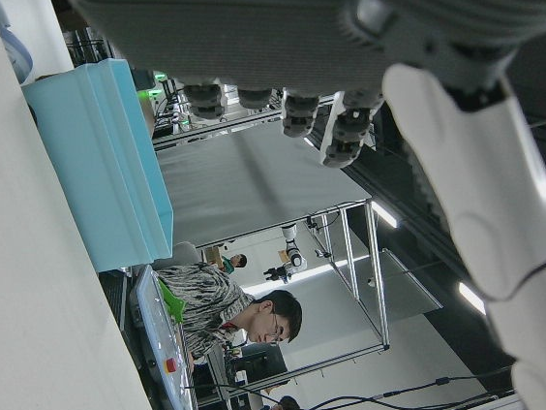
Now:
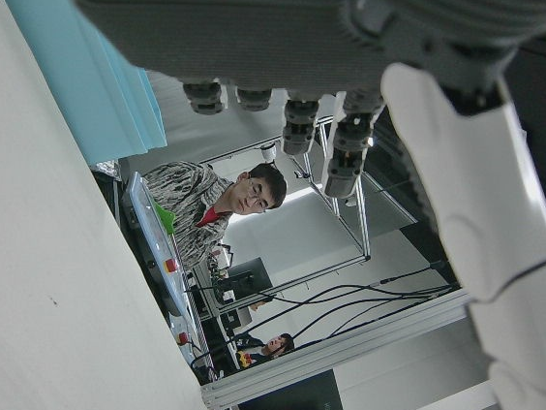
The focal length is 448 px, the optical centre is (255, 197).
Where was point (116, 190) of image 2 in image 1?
[125, 286]
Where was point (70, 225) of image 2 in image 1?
[67, 345]
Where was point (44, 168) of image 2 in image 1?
[49, 291]
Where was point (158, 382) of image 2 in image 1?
out of view
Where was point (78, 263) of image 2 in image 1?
[70, 385]
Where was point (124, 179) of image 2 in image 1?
[135, 274]
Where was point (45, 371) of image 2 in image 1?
out of view
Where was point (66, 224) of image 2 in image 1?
[63, 345]
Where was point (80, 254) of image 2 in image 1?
[73, 375]
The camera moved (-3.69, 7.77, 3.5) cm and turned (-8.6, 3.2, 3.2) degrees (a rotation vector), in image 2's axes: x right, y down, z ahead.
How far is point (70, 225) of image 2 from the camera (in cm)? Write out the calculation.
Match in image 1: (67, 345)
Lens distortion: small
Corrected for the turn = (67, 345) rotated by (8.6, -3.2, -3.2) degrees = (52, 287)
Shift in y = 287 − 225 = 62 px
Pixels from centre = 287 − 197 = 90 px
Depth = (focal length × move down − pixels from centre × move ahead) / shift = (448 × 7.77 − 90 × 3.5) / 62 = (3480.96 − 315) / 62 = 3165.96 / 62 = 51.1 cm
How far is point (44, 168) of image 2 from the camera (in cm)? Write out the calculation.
Match in image 1: (49, 291)
Lens distortion: small
Corrected for the turn = (49, 291) rotated by (8.6, -3.2, -3.2) degrees = (27, 236)
Shift in y = 236 − 168 = 68 px
Pixels from centre = 236 − 197 = 39 px
Depth = (focal length × move down − pixels from centre × move ahead) / shift = (448 × 7.77 − 39 × 3.5) / 68 = (3480.96 − 136.5) / 68 = 3344.46 / 68 = 49.2 cm
